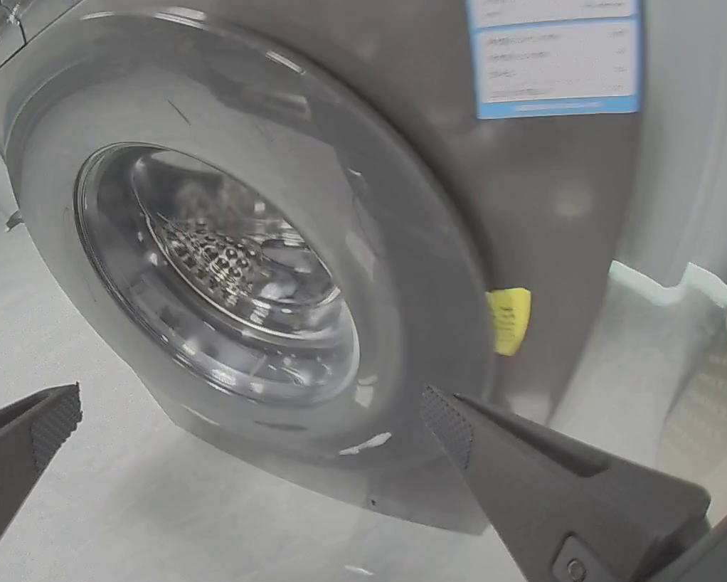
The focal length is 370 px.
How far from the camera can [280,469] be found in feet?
1.941

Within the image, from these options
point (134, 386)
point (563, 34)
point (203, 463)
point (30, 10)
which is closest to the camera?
point (563, 34)

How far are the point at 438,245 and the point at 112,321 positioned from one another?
1.291 ft

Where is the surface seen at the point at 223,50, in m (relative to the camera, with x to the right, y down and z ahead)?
(-0.066, -0.123, 0.154)

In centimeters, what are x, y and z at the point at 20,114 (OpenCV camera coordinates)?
(-32.0, -15.8, 22.2)

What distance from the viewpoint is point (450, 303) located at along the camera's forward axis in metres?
0.236

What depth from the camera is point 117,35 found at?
15.3 centimetres

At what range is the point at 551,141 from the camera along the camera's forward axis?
0.149 m

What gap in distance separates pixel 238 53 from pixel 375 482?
49.8 cm

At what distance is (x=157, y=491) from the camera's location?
1.989 feet

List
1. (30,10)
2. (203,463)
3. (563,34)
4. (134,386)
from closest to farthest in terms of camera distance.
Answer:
1. (563,34)
2. (30,10)
3. (203,463)
4. (134,386)

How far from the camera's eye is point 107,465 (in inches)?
25.01

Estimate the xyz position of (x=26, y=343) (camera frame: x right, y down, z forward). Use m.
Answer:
(-1.077, 0.243, 0.911)

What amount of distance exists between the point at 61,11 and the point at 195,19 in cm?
11.6

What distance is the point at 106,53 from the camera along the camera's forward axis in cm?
16.4

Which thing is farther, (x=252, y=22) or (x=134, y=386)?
(x=134, y=386)

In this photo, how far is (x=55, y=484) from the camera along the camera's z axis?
585 mm

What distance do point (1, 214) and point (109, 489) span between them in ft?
7.316

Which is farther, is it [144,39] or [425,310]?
[425,310]

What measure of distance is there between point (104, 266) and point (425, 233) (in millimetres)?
352

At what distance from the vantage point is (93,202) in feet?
0.950

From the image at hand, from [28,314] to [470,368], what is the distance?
4.935 feet

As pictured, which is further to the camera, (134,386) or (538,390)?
(134,386)
